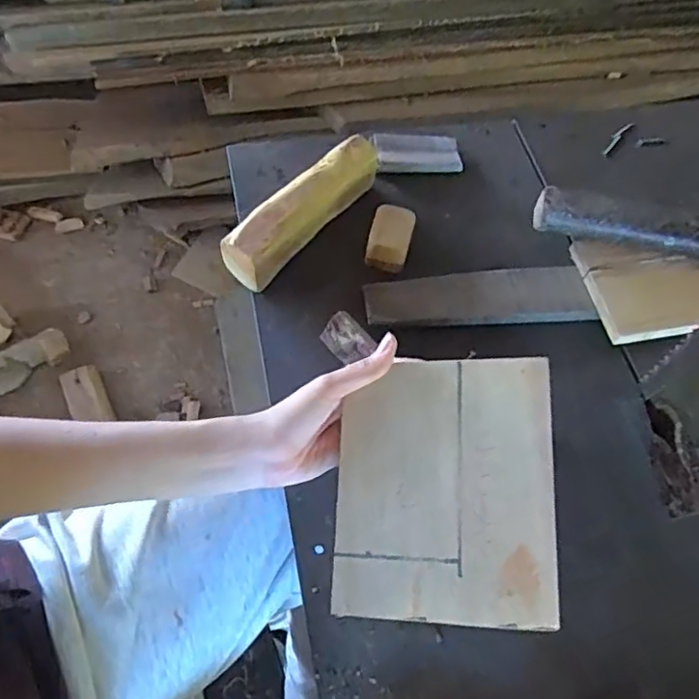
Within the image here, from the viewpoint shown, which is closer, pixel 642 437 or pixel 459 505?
pixel 459 505

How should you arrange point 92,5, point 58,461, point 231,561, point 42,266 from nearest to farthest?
point 58,461
point 231,561
point 92,5
point 42,266

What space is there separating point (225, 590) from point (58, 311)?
3.536 feet

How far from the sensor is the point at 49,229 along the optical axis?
143.2 centimetres

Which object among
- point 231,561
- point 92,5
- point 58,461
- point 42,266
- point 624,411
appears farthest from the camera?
point 42,266

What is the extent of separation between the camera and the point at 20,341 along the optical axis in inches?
47.88

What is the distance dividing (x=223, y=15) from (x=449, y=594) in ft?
4.324

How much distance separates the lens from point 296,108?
1.381m

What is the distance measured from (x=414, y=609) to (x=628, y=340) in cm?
30.3

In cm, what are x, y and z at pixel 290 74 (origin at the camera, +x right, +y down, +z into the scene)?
(-13.5, -62.4, 134.0)

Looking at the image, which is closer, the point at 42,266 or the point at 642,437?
the point at 642,437

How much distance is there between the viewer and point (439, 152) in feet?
2.037

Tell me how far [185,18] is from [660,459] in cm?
129.6

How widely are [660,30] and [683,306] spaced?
1265 mm

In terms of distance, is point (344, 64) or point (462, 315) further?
point (344, 64)

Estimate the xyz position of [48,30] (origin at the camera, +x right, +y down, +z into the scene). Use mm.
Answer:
(-635, -674, 1246)

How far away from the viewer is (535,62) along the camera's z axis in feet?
4.724

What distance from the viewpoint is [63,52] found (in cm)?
124.5

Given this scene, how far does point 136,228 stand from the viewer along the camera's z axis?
4.681 ft

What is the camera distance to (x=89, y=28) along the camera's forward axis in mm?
1250

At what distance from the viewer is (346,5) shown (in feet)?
4.324

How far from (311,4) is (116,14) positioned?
0.426 metres

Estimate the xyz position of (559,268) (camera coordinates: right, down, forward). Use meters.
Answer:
(0.199, -0.076, 0.559)
